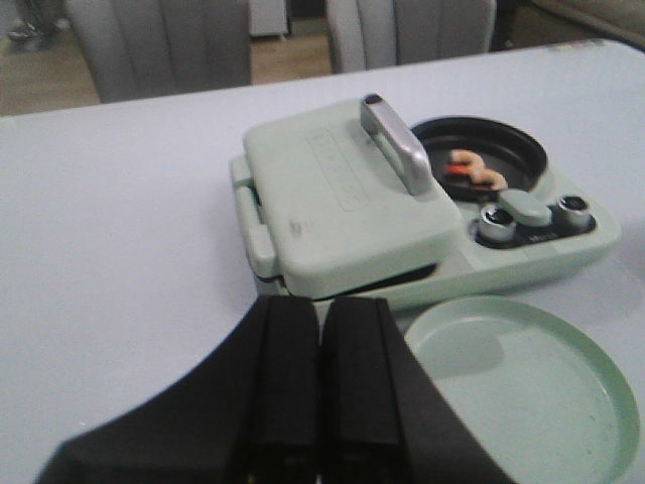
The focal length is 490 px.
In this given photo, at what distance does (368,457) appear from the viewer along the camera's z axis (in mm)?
70

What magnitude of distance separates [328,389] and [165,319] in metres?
0.438

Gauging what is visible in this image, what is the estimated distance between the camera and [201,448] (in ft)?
0.209

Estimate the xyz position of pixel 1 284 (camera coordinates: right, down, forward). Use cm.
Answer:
(-34.2, 6.9, 52.9)

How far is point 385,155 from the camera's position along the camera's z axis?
49.5 centimetres

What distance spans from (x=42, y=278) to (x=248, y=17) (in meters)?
1.096

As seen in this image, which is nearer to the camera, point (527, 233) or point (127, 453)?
point (127, 453)

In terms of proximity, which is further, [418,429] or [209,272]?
[209,272]

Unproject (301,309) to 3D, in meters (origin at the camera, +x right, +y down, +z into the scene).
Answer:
(-0.005, 0.020, 0.108)

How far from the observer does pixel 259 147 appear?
21.41 inches

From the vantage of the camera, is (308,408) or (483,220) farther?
(483,220)

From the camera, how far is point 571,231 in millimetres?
492

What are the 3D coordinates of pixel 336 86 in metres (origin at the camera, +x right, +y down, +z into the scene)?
(0.024, -0.248, 0.919)

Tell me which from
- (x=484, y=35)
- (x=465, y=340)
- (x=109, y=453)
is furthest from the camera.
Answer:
(x=484, y=35)

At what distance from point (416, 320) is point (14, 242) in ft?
1.543

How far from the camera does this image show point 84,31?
4.407 feet

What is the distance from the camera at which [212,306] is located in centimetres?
50.3

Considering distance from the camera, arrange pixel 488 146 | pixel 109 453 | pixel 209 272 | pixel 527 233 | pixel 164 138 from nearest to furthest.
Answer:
pixel 109 453, pixel 527 233, pixel 209 272, pixel 488 146, pixel 164 138

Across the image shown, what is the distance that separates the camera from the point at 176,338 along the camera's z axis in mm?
471

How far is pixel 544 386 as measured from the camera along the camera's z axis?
0.418 meters

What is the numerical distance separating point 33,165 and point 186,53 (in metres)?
0.923

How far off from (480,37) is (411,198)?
1.104m

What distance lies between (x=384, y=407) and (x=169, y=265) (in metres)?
0.507
